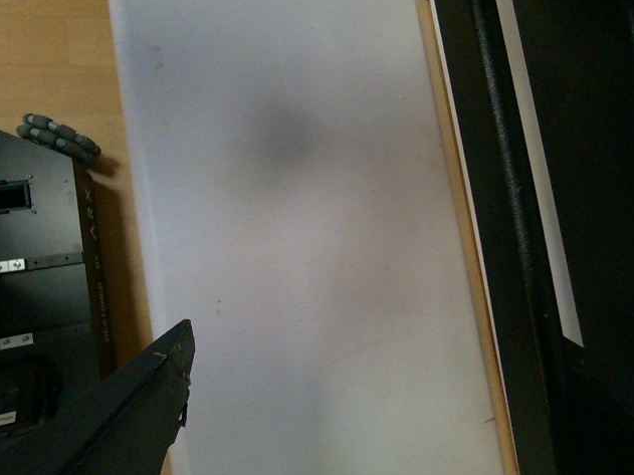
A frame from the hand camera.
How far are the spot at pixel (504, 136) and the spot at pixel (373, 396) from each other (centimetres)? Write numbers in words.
twenty centimetres
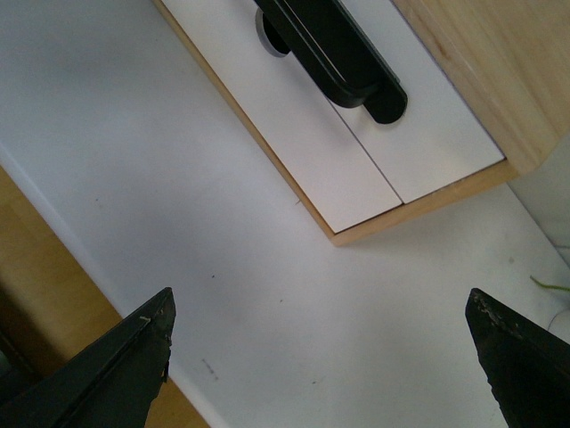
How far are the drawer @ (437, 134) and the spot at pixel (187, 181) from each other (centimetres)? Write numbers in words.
twenty-two centimetres
